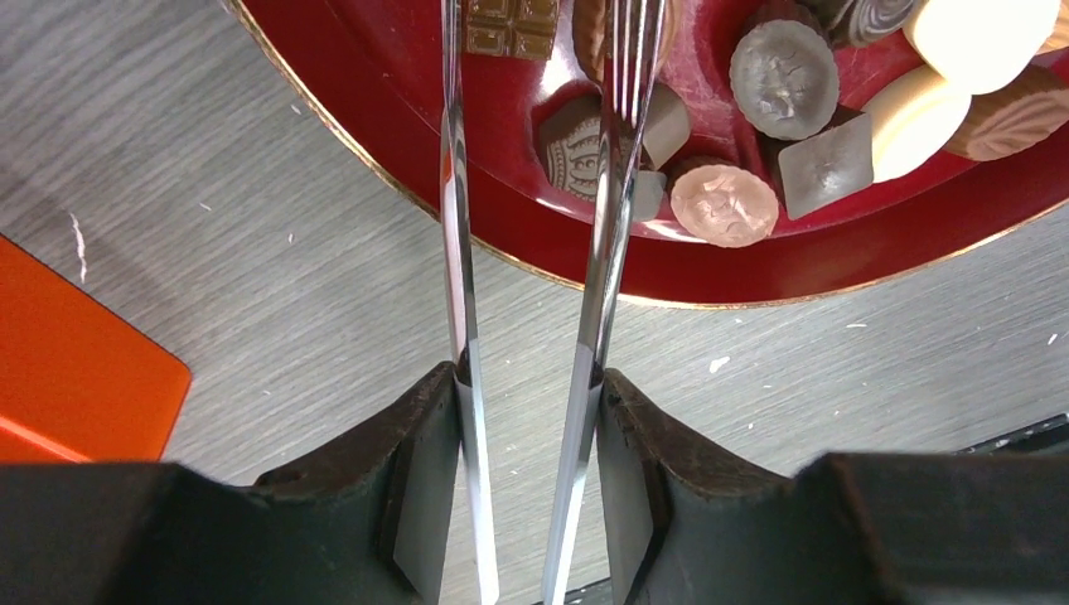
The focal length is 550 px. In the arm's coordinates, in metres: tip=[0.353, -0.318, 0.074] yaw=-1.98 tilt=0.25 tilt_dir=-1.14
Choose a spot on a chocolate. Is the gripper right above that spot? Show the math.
Chocolate: at (509, 28)
Where the gripper would land: (500, 259)
Offset right in the image ≈ 0.004 m
Offset up in the image ≈ 0.077 m
Image right, in the arm's axes = (cos(yaw), sin(yaw)) = (cos(-1.98), sin(-1.98)) = (-0.398, -0.917)
Image up, in the arm's axes = (-sin(yaw), cos(yaw)) = (0.917, -0.398)
Move = offset right * image right + offset up * image up = 0.004 * (-0.398, -0.917) + 0.077 * (0.917, -0.398) = (0.069, -0.034) m
Goal = tip + move = (0.353, -0.318) + (0.069, -0.034) = (0.422, -0.352) m
Distance to move = sqrt(0.069^2 + (-0.034)^2) = 0.077 m
Lined up (within 0.02 m)? 0.077 >= 0.02, so no
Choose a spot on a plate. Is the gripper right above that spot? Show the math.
Plate: at (354, 49)
Where the gripper would land: (500, 259)
Offset right in the image ≈ -0.034 m
Offset up in the image ≈ 0.073 m
Image right, in the arm's axes = (cos(yaw), sin(yaw)) = (cos(-1.98), sin(-1.98)) = (-0.398, -0.917)
Image up, in the arm's axes = (-sin(yaw), cos(yaw)) = (0.917, -0.398)
Move = offset right * image right + offset up * image up = -0.034 * (-0.398, -0.917) + 0.073 * (0.917, -0.398) = (0.080, 0.002) m
Goal = tip + move = (0.353, -0.318) + (0.080, 0.002) = (0.433, -0.316) m
Distance to move = sqrt(0.080^2 + 0.002^2) = 0.080 m
Lined up (within 0.02 m)? 0.080 >= 0.02, so no
